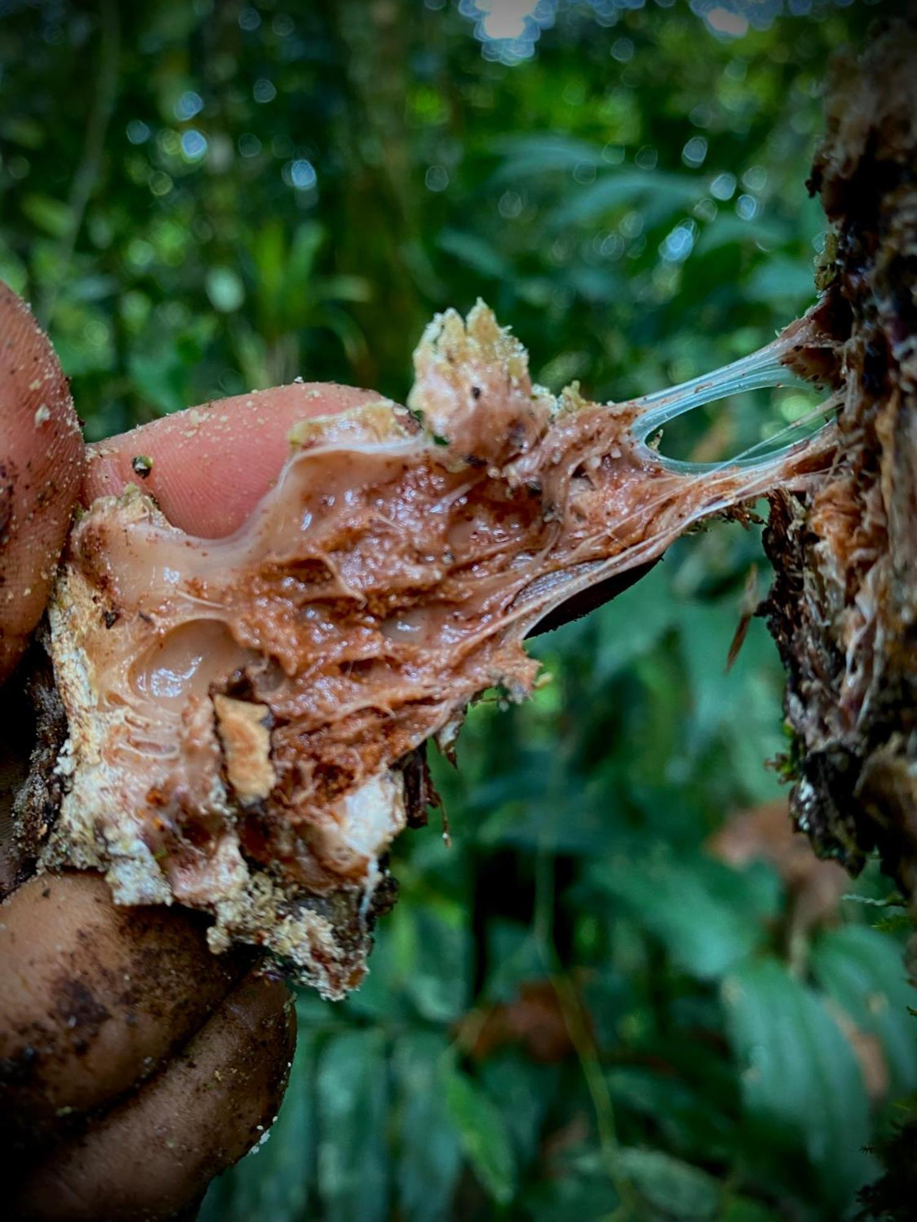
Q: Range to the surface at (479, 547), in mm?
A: 341mm, roughly.
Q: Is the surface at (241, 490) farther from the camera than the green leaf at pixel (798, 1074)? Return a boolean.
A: false
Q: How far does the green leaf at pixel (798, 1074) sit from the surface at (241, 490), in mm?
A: Just about 349mm.
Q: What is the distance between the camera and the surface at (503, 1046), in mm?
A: Approximately 595mm.
